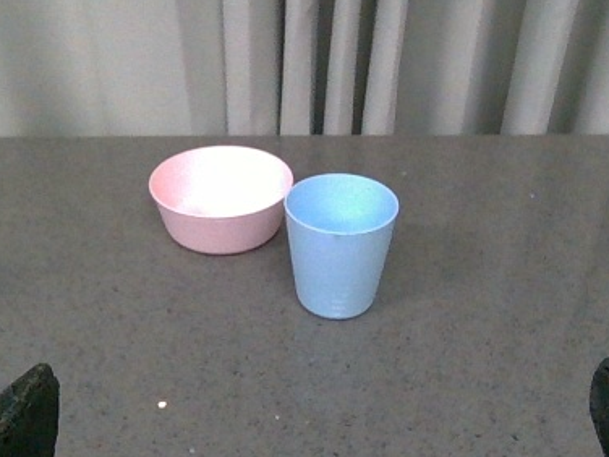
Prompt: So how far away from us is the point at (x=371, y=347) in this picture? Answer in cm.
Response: 43.7cm

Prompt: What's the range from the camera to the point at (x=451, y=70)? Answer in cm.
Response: 70.0cm

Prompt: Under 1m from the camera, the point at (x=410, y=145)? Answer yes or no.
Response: Yes

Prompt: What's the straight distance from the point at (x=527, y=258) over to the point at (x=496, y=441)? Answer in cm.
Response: 19.8cm

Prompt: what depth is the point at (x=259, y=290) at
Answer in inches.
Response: 19.1in

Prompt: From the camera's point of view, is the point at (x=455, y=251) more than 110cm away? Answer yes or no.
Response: No

